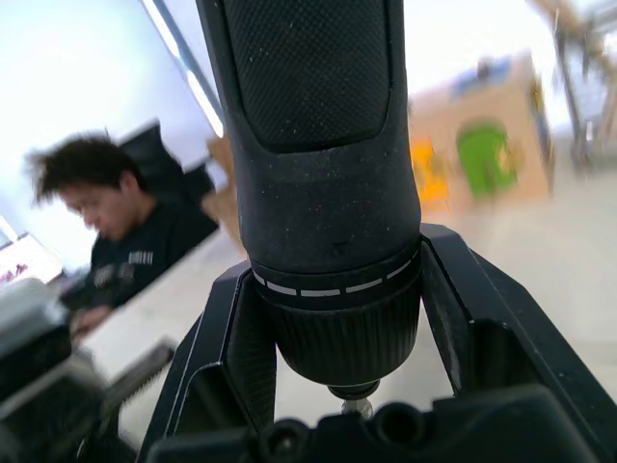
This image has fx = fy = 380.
Operator: Which one is less deep in the scene, the person at column 106, row 222 or the spot at pixel column 494, row 289?
Robot: spot at pixel column 494, row 289
Operator: what depth is the spot at pixel column 208, row 29 at
I need it in cm. A rough figure will do. Number only.
Robot: 7
Operator: please estimate depth for the spot at pixel column 555, row 331
I need it in cm. A rough figure will do. Number only.
Robot: 6
Operator: The spot at pixel column 313, row 204 closer than 15 centimetres to the lens?
Robot: Yep.
Operator: Could you estimate how far the spot at pixel column 364, row 182 is from the camera? I need it in cm. A rough figure will do. Number only.
Robot: 7
Operator: what depth is the spot at pixel column 30, row 431 at
I need it in cm. A rough figure will do. Number only.
Robot: 15
Operator: Along the viewing direction, how far away is the spot at pixel column 337, row 117? I need it in cm. A rough figure will do. Number only.
Robot: 6
